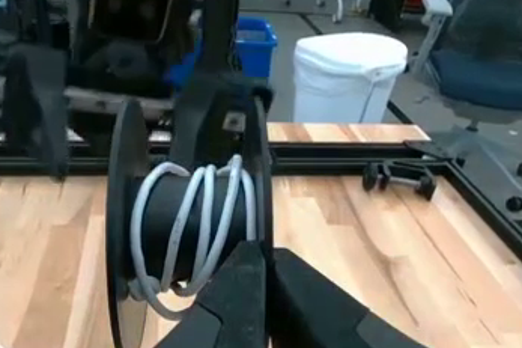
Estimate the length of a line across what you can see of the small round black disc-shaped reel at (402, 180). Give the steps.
Actual size ≈ 10.3 cm
Edges: (362, 174), (435, 185)
Apparent size = √((435 - 362)² + (185 - 174)²) = 74 px
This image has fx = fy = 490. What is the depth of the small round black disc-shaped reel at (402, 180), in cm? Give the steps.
Distance = focal length × actual size / apparent size = 490 × 10.3 / 74 = 68.2 cm
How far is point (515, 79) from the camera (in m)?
1.946
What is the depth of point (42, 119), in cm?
22.8
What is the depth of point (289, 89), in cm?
288.9
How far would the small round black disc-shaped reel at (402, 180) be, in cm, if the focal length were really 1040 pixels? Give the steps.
Distance = focal length × actual size / apparent size = 1040 × 10.3 / 74 = 144.8 cm
